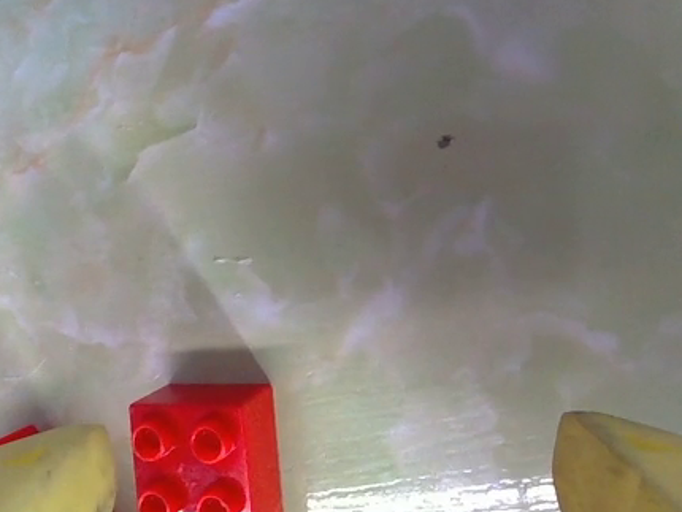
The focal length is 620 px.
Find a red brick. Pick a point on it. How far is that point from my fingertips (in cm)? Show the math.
Where the fingertips would meet: at (333, 448), depth ≈ 9.3 cm
Red brick: at (206, 484), depth ≈ 14.8 cm
Forward = object depth − fingertip depth = 14.8 − 9.3 = 5.5 cm
Right of the fingertips ≈ -2.9 cm
Down from the fingertips ≈ 3.0 cm
Straight-line distance = √(forward² + right² + down²) = √(5.5² + (-2.9)² + 3.0²) = 6.9 cm
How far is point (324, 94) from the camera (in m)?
0.158
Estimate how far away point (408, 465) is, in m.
0.153
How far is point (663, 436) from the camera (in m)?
0.080
